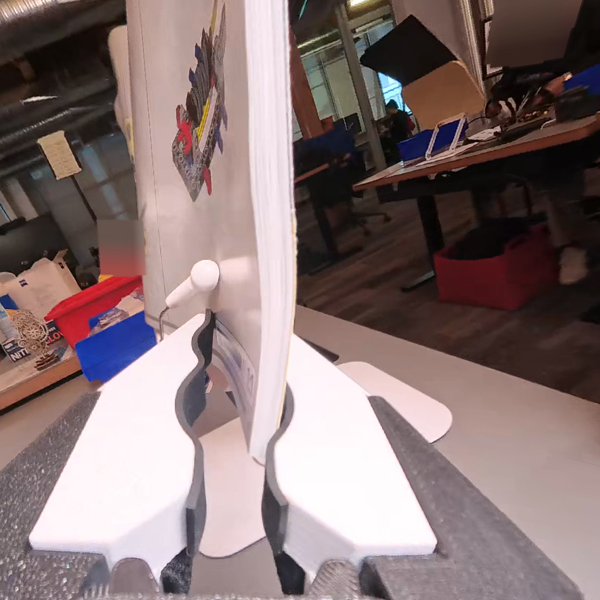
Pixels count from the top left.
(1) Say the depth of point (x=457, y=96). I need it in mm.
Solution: 1890
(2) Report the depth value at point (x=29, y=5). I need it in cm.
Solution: 296.6
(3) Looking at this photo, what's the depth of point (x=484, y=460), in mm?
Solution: 278
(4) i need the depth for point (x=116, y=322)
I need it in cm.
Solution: 67.8
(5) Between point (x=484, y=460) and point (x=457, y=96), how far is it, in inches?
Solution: 75.4
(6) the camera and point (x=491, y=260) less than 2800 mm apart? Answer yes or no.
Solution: Yes
